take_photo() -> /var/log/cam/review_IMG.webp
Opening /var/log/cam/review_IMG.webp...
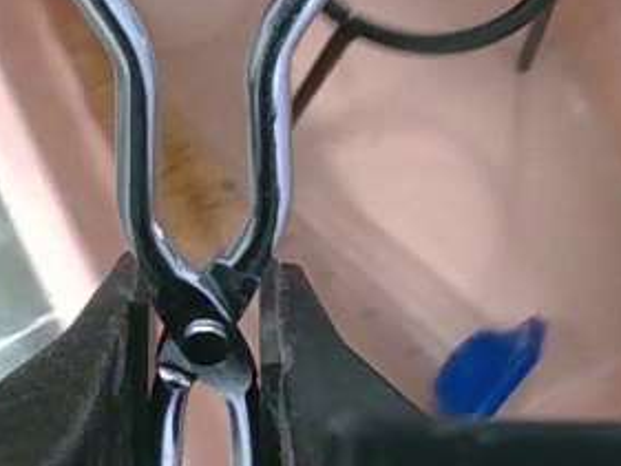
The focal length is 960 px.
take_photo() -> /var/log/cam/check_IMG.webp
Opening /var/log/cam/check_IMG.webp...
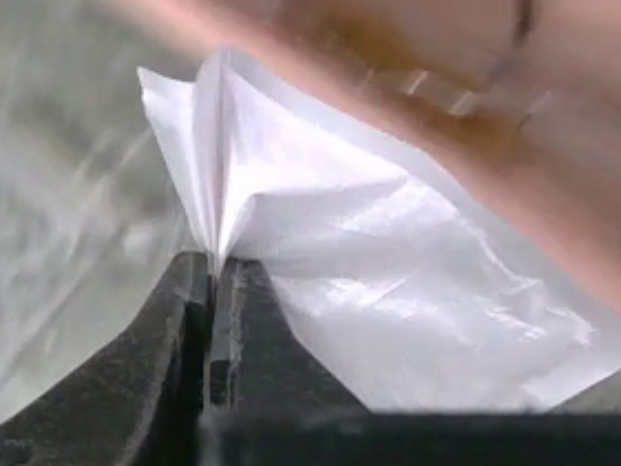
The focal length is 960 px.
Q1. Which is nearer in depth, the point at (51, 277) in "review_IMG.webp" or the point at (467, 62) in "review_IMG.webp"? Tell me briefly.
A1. The point at (51, 277) in "review_IMG.webp", by the look of it.

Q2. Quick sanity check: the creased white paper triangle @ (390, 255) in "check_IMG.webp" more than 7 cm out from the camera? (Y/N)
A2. Y.

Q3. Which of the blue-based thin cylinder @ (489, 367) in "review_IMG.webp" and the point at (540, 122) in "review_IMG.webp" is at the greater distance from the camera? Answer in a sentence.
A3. I'd go with the point at (540, 122) in "review_IMG.webp".

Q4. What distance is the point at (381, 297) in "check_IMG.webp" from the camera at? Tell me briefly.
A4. Somewhere near 14.9 cm.

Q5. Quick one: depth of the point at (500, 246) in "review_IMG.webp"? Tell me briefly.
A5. 36.3 cm, roughly.

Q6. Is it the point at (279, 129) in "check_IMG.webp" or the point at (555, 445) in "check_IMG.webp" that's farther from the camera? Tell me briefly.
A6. the point at (279, 129) in "check_IMG.webp"

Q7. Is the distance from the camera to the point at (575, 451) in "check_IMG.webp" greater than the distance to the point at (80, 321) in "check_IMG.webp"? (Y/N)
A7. N.

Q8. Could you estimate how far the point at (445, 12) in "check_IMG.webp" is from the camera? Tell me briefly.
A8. Roughly 38.0 cm from the viewpoint.

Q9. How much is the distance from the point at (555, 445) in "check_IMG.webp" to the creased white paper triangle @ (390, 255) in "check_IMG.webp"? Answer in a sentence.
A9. My estimate is 11.2 cm.

